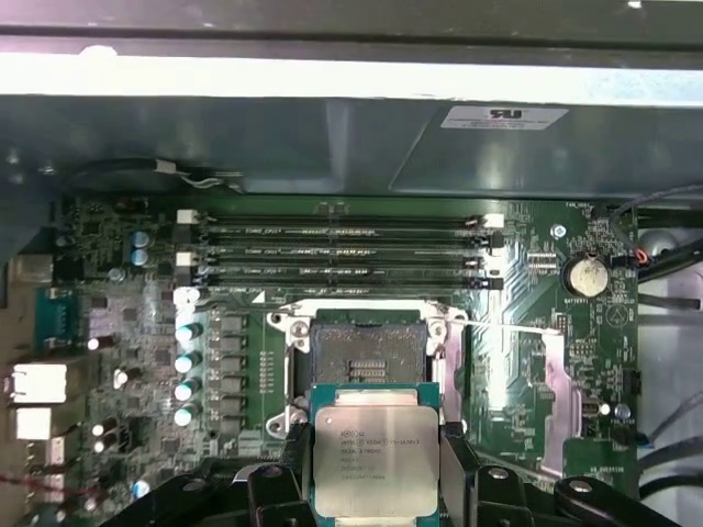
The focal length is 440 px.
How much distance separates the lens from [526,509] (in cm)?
9.3

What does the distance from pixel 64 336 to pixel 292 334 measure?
0.378 feet

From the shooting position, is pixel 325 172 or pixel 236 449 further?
pixel 236 449

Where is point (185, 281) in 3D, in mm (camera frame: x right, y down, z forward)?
(-78, 6, 206)

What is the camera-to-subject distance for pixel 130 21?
73 mm

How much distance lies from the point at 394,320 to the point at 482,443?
0.080m

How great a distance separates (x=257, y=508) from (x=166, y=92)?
0.084m

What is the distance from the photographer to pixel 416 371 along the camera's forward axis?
222mm

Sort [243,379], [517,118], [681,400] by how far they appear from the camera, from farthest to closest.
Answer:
[681,400] > [243,379] > [517,118]

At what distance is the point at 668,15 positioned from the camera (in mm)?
75

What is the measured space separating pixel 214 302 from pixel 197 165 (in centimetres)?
7.5

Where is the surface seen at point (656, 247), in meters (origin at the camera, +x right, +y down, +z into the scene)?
(0.174, -0.012, 0.244)

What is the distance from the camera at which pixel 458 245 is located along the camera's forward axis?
0.732ft

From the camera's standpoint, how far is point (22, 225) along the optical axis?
168 mm

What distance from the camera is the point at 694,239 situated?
0.245m

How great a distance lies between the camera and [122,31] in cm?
7.4

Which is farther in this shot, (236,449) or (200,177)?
(236,449)
